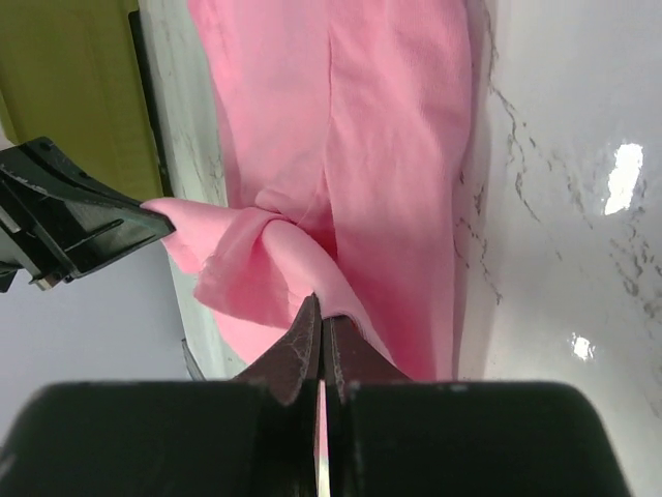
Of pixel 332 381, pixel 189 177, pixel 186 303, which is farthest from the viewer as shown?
pixel 186 303

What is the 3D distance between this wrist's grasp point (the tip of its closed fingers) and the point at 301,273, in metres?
0.02

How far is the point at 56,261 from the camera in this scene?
30.4 centimetres

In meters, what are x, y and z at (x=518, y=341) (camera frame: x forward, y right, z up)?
(0.135, 0.064, -0.031)

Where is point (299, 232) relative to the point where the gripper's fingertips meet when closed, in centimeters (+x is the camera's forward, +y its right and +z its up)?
(3.3, -1.1, 2.8)

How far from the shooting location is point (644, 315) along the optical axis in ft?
0.33

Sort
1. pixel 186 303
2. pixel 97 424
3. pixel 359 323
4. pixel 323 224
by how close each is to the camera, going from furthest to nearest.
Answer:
pixel 186 303 > pixel 323 224 > pixel 359 323 > pixel 97 424

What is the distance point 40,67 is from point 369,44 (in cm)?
46.5

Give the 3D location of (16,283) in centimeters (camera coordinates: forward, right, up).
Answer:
(71.8, -56.2, -6.1)

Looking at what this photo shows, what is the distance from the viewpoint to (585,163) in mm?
104

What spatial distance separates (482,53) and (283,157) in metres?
0.12

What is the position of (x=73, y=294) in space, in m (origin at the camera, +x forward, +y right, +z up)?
(0.775, -0.494, -0.087)

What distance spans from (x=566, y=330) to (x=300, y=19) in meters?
0.17

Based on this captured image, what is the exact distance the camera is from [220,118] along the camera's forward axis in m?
0.30

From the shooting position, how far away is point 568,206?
111 millimetres

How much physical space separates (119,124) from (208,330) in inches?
12.15

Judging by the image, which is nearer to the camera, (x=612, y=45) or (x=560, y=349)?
(x=612, y=45)

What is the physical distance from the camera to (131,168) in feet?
1.75

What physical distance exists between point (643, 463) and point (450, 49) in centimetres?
12.9

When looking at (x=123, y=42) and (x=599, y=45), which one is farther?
(x=123, y=42)

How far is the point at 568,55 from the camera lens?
10.1 cm

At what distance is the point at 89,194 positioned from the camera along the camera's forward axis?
292 mm

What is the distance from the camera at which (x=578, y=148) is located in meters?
0.10

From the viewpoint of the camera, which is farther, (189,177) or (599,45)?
(189,177)

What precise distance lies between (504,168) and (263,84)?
15.2 cm

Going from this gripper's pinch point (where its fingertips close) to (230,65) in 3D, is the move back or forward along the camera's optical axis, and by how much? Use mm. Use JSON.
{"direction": "forward", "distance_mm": 109}

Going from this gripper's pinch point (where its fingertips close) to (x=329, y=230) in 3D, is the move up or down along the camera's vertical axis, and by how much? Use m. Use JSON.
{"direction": "up", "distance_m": 0.029}
